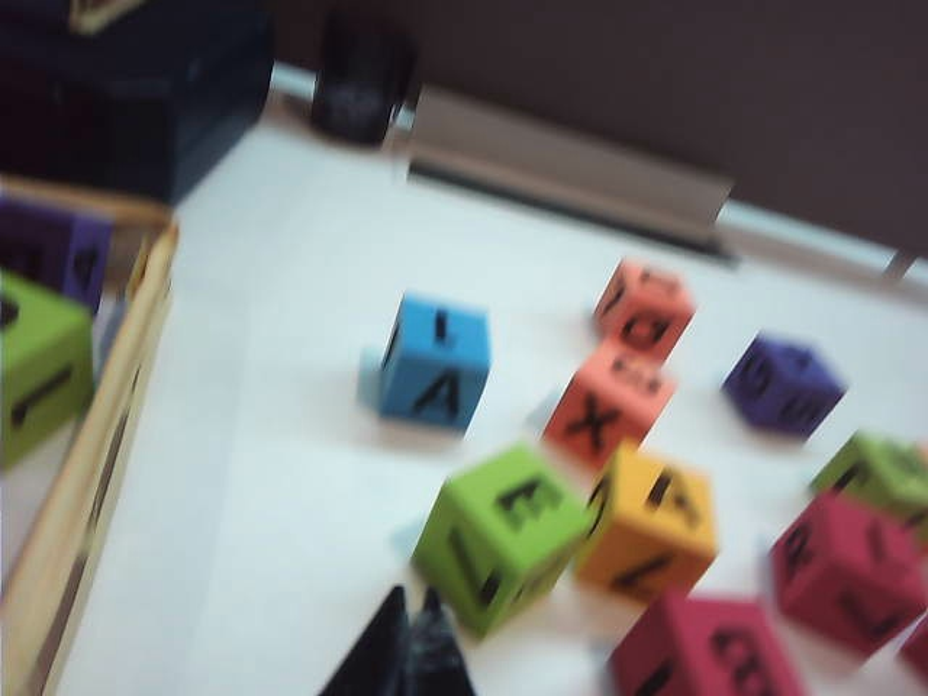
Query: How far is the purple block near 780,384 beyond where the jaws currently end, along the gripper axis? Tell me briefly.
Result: The gripper's remaining advance to be level with the purple block near 780,384 is 12.7 in.
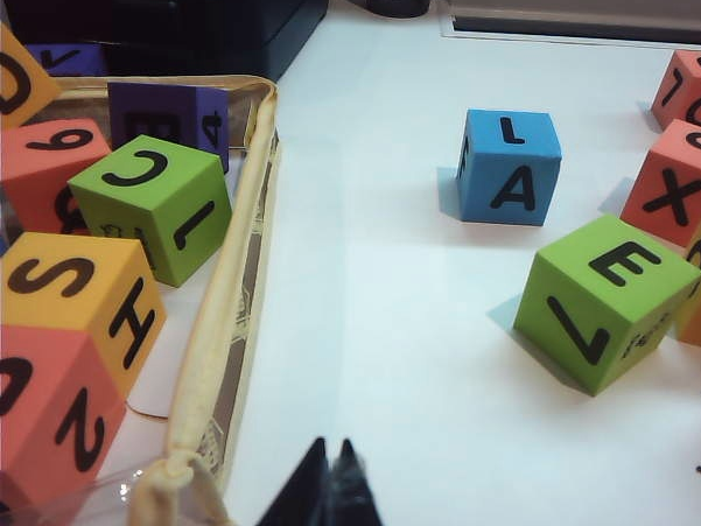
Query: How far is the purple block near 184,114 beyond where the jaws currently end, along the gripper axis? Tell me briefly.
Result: The gripper's remaining advance to be level with the purple block near 184,114 is 9.0 in.
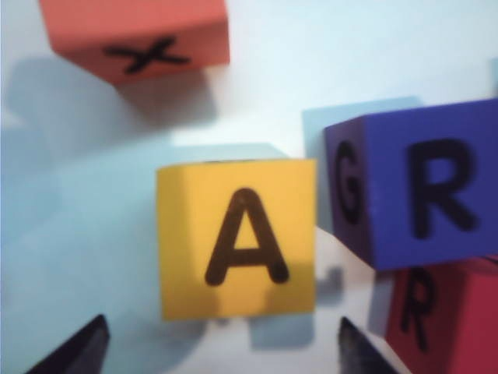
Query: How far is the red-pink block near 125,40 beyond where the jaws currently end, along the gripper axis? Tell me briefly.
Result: The gripper's remaining advance to be level with the red-pink block near 125,40 is 1.7 in.
